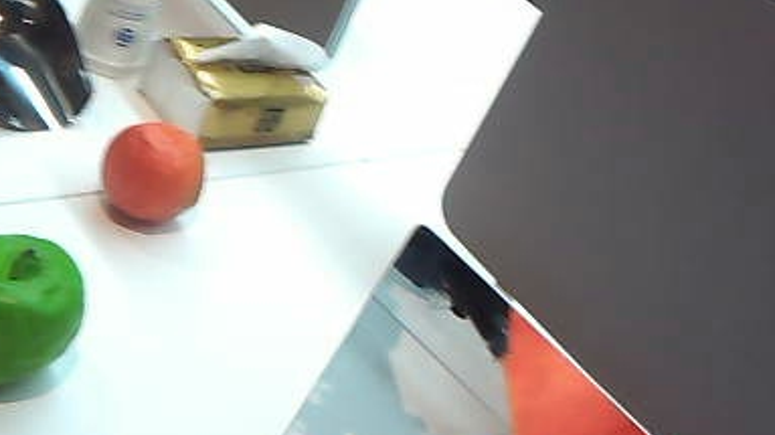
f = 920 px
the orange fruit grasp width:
0.070 m
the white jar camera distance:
0.812 m
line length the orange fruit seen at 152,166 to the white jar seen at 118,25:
0.218 m
